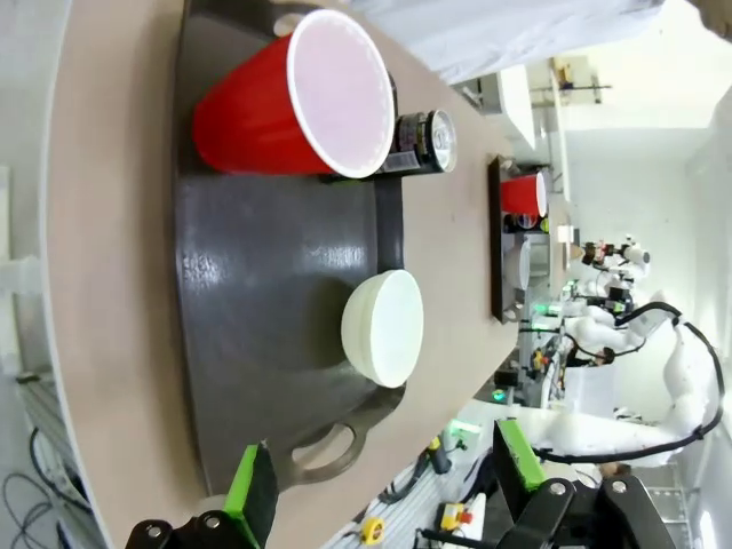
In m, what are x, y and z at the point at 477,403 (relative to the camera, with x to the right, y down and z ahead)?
(0.317, 0.348, 1.117)

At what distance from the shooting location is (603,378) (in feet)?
7.792

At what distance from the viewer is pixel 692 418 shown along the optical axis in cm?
77.5

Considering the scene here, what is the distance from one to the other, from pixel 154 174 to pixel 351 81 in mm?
137

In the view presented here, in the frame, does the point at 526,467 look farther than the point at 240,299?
No

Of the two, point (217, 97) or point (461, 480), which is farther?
point (461, 480)

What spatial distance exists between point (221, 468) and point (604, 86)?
4665mm

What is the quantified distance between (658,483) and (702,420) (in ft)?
14.782

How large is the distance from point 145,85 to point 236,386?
21.5cm

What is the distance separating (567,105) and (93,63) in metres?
4.286

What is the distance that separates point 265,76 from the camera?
0.188 meters

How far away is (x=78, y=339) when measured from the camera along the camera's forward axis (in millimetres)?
187

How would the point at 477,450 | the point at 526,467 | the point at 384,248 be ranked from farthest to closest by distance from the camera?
the point at 477,450 > the point at 384,248 > the point at 526,467

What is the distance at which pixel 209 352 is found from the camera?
265 mm

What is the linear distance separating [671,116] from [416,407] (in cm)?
406.1

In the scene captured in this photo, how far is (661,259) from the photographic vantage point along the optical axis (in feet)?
13.978

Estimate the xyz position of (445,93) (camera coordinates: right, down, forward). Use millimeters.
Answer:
(137, -322, 655)

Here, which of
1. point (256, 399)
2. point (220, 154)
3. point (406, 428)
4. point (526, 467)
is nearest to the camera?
point (526, 467)

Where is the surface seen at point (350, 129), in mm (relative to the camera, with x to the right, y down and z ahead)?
(-9, -94, 248)

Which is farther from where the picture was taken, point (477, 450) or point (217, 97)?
point (477, 450)

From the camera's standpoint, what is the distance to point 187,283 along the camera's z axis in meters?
0.249

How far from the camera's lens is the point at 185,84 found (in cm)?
23.5

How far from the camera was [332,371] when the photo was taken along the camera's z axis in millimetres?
391
